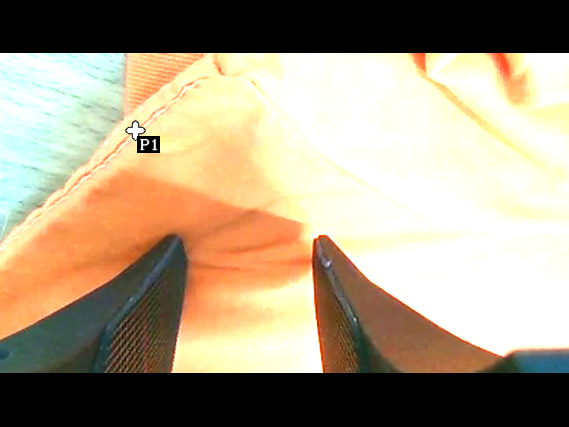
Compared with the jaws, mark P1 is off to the left.
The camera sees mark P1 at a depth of 13 cm.
